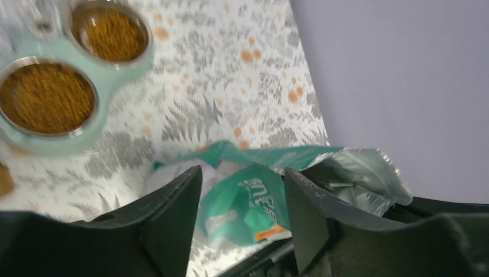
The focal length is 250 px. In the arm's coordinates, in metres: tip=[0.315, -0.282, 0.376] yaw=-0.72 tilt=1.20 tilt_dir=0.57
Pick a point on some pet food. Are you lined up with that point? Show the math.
Pet food: pixel (45, 98)
Where the gripper would land if lowered vertically: (123, 190)
Gap right in the image: about -0.130 m
Gap up in the image: about 0.131 m
Image right, in the arm's axes = (cos(yaw), sin(yaw)) = (cos(-0.72), sin(-0.72)) = (0.752, -0.659)
Image up, in the arm's axes = (-sin(yaw), cos(yaw)) = (0.659, 0.752)
Move = gap right * image right + gap up * image up = -0.130 * (0.752, -0.659) + 0.131 * (0.659, 0.752) = (-0.011, 0.184) m
Target = tip + move = (0.315, -0.282) + (-0.011, 0.184) = (0.304, -0.098) m
Length of the move = sqrt((-0.011)^2 + 0.184^2) = 0.184 m
Lined up (within 0.02 m)? 0.184 >= 0.02, so no
